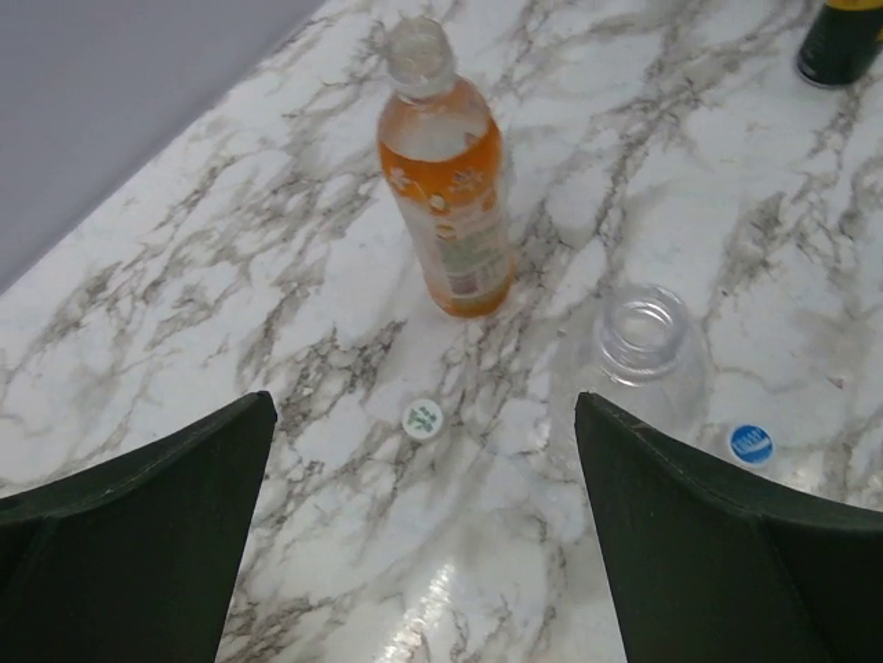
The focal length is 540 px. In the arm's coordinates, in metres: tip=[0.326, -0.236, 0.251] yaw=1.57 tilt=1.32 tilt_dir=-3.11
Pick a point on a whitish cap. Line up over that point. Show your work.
Whitish cap: pixel (422, 417)
Going straight down, the gripper lands at: (491, 516)
Error right in the picture ≈ -0.044 m
Error up in the picture ≈ 0.065 m
Picture right, in the arm's axes = (cos(yaw), sin(yaw)) = (cos(1.57), sin(1.57)) = (0.001, 1.000)
Picture up, in the arm's axes = (-sin(yaw), cos(yaw)) = (-1.000, 0.001)
Move = error right × picture right + error up × picture up = -0.044 × (0.001, 1.000) + 0.065 × (-1.000, 0.001) = (-0.065, -0.044) m
New position = tip + move = (0.326, -0.236) + (-0.065, -0.044) = (0.261, -0.280) m
Length of the move = √((-0.065)² + (-0.044)²) = 0.078 m
Lined up before moving (within 0.02 m)? 0.078 ≥ 0.02, so no
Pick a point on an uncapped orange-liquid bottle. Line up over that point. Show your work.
Uncapped orange-liquid bottle: pixel (447, 206)
Going straight down, the gripper lands at: (491, 516)
Error right in the picture ≈ -0.004 m
Error up in the picture ≈ 0.134 m
Picture right, in the arm's axes = (cos(yaw), sin(yaw)) = (cos(1.57), sin(1.57)) = (0.001, 1.000)
Picture up, in the arm's axes = (-sin(yaw), cos(yaw)) = (-1.000, 0.001)
Move = error right × picture right + error up × picture up = -0.004 × (0.001, 1.000) + 0.134 × (-1.000, 0.001) = (-0.134, -0.004) m
New position = tip + move = (0.326, -0.236) + (-0.134, -0.004) = (0.192, -0.240) m
Length of the move = √((-0.134)² + (-0.004)²) = 0.134 m
Lined up before moving (within 0.02 m)? 0.134 ≥ 0.02, so no
